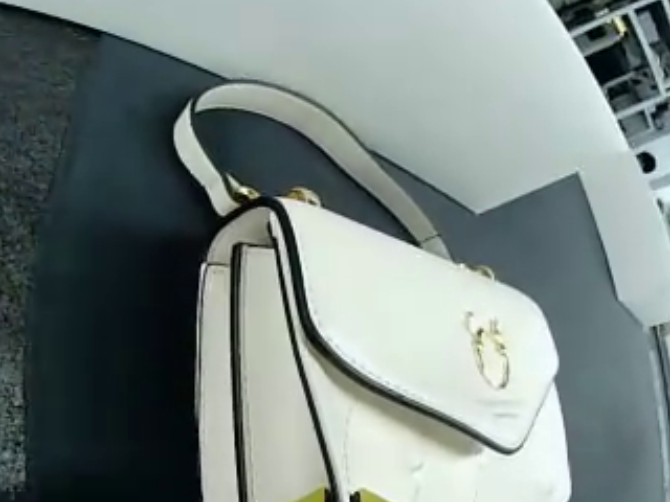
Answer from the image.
depth of pixel (551, 90): 8.6 inches
nearest pick (pixel (371, 51), pixel (359, 149)): pixel (371, 51)
closer: pixel (541, 174) or pixel (216, 396): pixel (216, 396)
